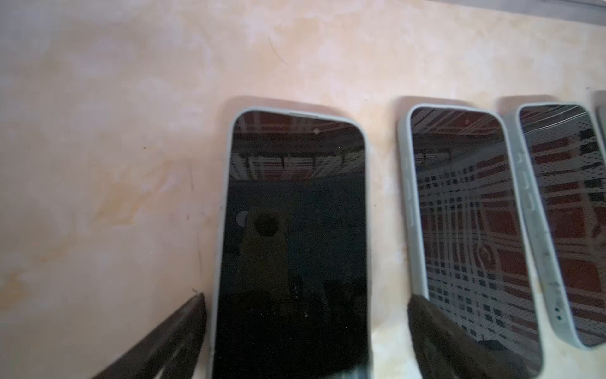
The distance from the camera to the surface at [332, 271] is 4.2 inches.
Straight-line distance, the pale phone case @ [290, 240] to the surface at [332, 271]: 1.0 inches.
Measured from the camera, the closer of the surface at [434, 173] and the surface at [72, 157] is the surface at [72, 157].
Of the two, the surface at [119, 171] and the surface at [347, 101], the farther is the surface at [347, 101].
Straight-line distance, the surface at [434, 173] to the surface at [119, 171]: 6.5 inches.
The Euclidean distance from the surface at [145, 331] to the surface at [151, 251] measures 1.2 inches.
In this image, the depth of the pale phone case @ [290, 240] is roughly 4.1 inches.
